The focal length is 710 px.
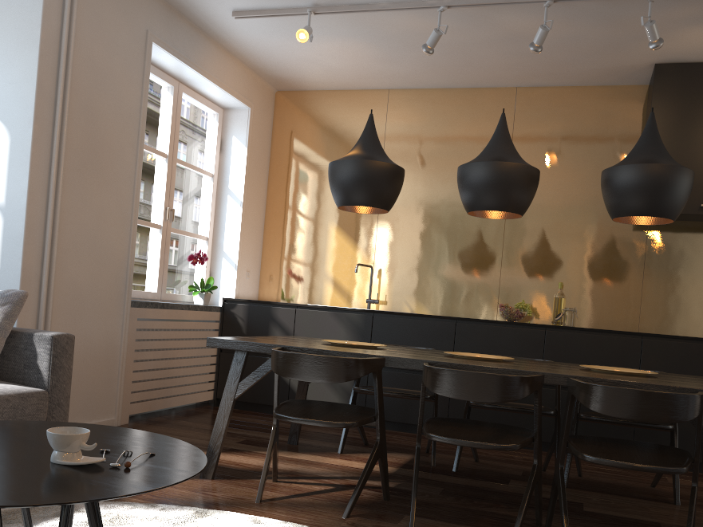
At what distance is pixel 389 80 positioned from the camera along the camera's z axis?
5958 mm

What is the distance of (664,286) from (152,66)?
4.09m

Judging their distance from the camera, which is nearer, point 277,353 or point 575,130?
point 277,353

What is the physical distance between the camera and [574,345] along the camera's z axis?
4.83 metres

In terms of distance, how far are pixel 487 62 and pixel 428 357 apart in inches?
115

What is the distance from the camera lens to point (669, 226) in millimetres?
5376

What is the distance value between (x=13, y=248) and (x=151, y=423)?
1.55 meters

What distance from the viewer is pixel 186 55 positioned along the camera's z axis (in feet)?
16.7

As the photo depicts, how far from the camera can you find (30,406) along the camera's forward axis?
297 centimetres

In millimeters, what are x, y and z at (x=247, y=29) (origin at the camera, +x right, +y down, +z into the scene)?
(-732, -1648, 5122)

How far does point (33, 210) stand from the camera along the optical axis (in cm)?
375

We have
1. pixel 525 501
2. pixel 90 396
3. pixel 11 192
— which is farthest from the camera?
pixel 90 396

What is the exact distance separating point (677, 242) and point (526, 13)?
2.14 meters

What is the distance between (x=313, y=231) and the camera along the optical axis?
6.26 meters

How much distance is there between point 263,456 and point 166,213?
2.22 metres

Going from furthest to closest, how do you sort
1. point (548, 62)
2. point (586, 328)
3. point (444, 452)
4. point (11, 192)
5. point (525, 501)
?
point (548, 62) > point (586, 328) > point (444, 452) > point (11, 192) > point (525, 501)

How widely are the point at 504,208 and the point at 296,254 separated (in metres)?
3.10

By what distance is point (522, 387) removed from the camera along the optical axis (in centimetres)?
271

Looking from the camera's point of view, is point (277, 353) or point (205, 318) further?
point (205, 318)

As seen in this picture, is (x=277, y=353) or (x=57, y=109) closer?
(x=277, y=353)

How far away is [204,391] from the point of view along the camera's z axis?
561 cm

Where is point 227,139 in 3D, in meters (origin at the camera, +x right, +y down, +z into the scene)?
(-1.05, -1.04, 6.07)

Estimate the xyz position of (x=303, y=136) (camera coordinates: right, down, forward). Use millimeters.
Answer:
(-425, -1120, 6372)
